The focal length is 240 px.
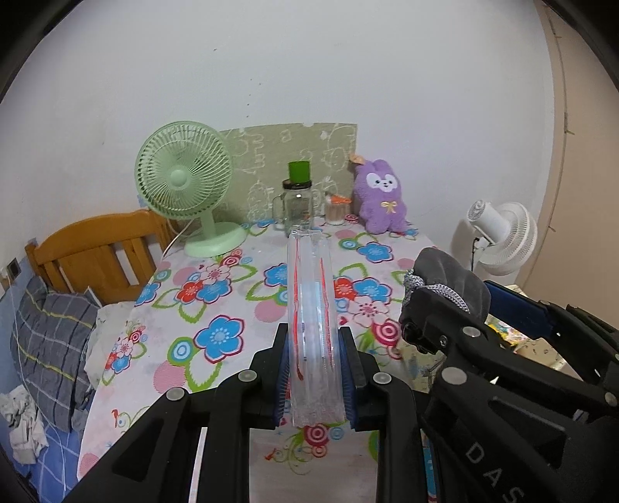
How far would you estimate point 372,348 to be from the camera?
0.317m

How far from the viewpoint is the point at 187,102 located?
18.16 inches

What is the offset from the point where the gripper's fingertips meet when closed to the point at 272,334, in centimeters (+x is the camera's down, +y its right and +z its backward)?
(6.2, -5.8, -21.3)

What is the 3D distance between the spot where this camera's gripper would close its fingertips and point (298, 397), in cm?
4.2

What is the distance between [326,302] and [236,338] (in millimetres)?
267

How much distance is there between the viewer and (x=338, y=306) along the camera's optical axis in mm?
389

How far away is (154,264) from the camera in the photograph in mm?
704

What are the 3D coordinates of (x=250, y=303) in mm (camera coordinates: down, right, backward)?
(57, -106, -401)

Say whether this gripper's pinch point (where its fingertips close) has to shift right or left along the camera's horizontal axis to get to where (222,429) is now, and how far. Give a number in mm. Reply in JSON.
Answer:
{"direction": "left", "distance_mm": 25}

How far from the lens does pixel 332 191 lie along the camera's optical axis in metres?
0.680

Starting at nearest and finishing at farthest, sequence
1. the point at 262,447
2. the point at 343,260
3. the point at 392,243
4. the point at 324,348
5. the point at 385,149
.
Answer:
the point at 324,348
the point at 262,447
the point at 343,260
the point at 392,243
the point at 385,149

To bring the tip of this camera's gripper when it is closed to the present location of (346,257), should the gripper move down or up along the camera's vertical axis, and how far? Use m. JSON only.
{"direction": "up", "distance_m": 0.063}

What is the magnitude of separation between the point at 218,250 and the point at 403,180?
23.16 inches

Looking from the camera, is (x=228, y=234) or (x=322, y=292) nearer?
(x=322, y=292)

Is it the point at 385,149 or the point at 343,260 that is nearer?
the point at 343,260

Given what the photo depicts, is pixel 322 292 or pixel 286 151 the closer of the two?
pixel 322 292

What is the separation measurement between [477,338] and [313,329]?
0.233 feet

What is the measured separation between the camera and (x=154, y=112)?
0.449 metres

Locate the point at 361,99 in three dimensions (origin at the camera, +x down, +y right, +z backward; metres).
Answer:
(-0.476, 0.138, -0.530)

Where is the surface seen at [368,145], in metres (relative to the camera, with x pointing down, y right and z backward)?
(-0.362, 0.163, -0.611)

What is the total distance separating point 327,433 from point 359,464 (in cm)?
5.3

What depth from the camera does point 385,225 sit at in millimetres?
593

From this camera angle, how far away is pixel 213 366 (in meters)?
0.293

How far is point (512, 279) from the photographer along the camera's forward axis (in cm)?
101.2

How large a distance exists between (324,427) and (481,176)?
956 millimetres

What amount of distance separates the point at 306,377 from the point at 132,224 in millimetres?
766

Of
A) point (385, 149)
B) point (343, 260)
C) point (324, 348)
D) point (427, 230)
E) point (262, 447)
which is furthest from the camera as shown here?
point (427, 230)
